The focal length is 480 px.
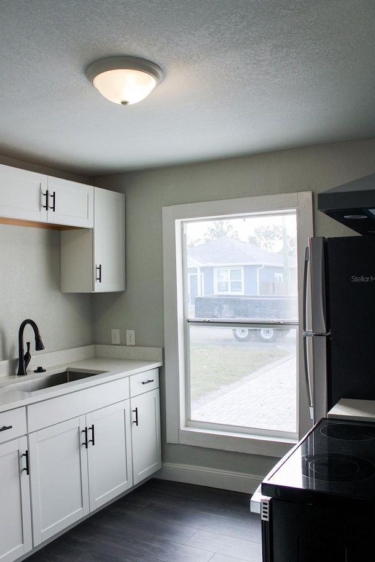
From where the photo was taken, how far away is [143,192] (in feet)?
12.6

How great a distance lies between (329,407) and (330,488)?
1271mm

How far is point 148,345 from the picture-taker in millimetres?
3833

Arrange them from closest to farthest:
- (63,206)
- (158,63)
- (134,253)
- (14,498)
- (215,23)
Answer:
(215,23) → (158,63) → (14,498) → (63,206) → (134,253)

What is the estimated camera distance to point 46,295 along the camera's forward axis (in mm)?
3603

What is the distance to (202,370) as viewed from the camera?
3697mm

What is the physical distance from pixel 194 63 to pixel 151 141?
1.12 meters

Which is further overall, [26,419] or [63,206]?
[63,206]

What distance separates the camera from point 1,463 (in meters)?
2.41

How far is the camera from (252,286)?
3493 mm

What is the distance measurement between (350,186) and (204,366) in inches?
88.2

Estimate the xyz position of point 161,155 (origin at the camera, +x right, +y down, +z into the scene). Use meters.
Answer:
(-0.18, -0.88, 3.37)

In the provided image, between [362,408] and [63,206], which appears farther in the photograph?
[63,206]

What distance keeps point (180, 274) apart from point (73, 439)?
145 cm

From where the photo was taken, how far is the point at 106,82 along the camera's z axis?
6.59 feet

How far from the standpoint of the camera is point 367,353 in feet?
7.79

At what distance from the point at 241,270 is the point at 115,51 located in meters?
1.97

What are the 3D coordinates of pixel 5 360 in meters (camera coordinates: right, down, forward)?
(-1.20, 0.53, 3.19)

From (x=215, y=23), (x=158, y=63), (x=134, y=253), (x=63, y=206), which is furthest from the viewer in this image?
(x=134, y=253)

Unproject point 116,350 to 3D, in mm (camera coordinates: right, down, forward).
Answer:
(-581, 563, 3942)

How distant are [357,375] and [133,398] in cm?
164

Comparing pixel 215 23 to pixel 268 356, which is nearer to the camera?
pixel 215 23

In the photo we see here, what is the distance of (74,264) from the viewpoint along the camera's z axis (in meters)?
3.65
